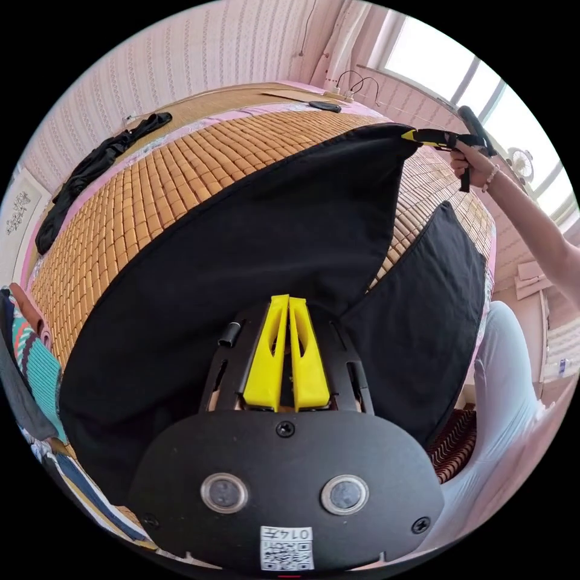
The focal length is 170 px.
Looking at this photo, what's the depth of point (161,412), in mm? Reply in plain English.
About 144 mm.
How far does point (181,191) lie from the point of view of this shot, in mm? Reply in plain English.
248 mm from the camera.
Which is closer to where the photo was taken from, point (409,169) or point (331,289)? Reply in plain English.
Going with point (331,289).
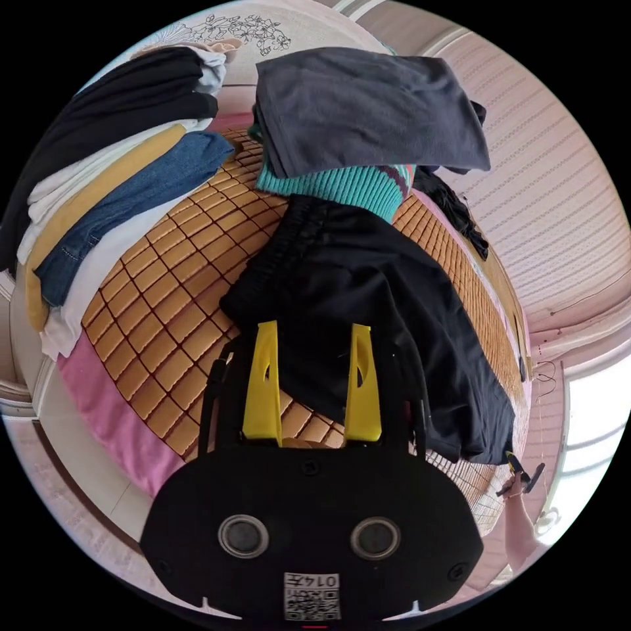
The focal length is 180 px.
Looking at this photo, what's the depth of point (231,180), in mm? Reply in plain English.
About 234 mm.
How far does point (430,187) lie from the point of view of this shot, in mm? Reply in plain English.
590 mm from the camera.
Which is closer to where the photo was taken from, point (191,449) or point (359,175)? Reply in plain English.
Going with point (191,449).
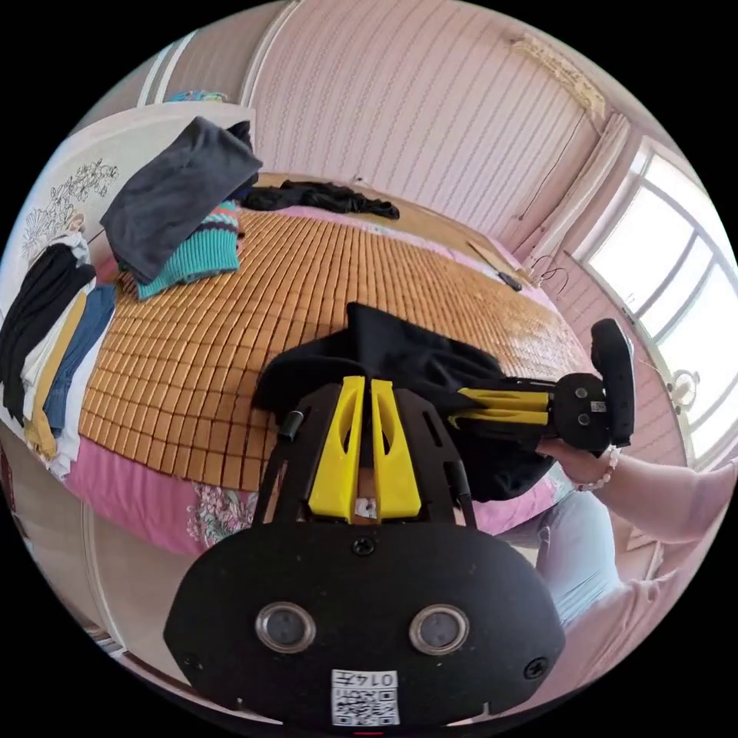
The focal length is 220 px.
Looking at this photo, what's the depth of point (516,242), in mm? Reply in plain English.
About 1710 mm.
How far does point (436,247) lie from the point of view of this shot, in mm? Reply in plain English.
892 mm from the camera.
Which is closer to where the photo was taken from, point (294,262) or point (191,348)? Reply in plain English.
Going with point (191,348).
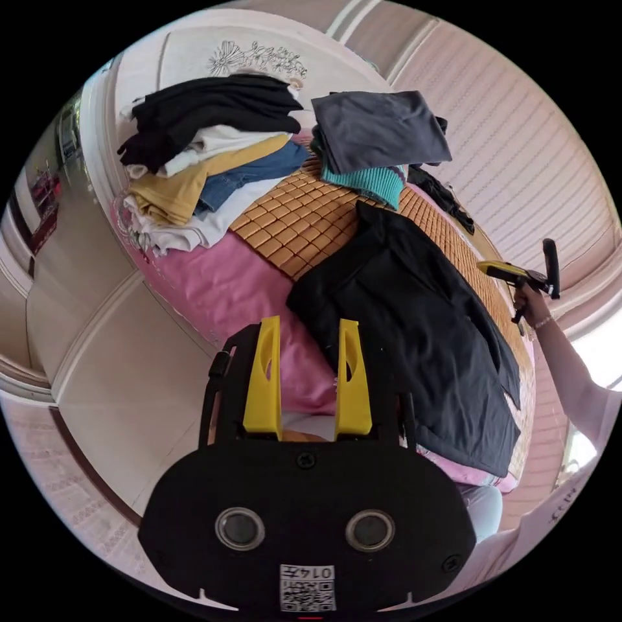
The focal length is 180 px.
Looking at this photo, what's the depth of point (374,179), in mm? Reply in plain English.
About 398 mm.
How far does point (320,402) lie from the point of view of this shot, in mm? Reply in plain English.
233 mm from the camera.
